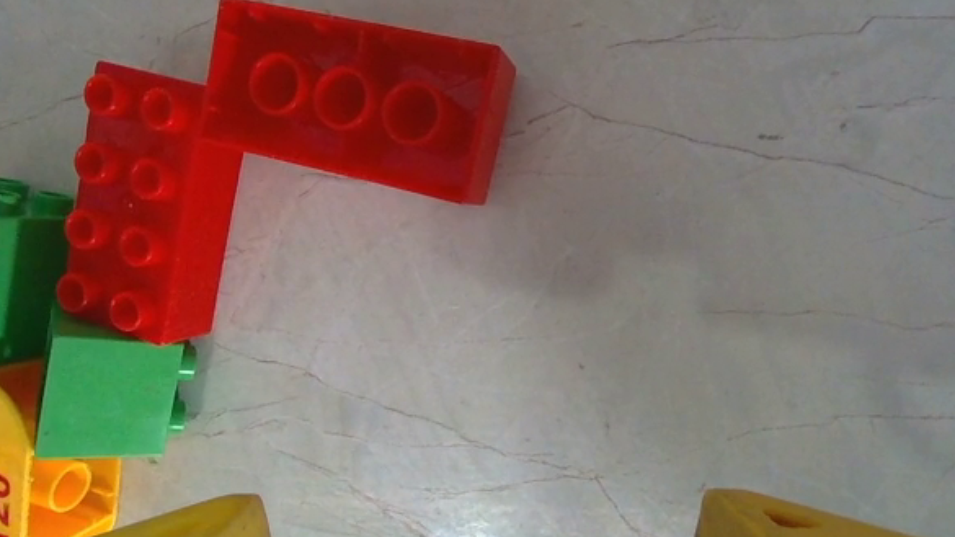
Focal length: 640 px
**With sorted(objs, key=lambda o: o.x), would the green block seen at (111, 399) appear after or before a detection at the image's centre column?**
before

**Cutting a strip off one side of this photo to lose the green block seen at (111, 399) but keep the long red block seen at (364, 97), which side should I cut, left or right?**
left

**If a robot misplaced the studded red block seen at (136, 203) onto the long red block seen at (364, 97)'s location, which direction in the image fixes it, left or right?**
left

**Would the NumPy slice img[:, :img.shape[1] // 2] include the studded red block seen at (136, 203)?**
yes

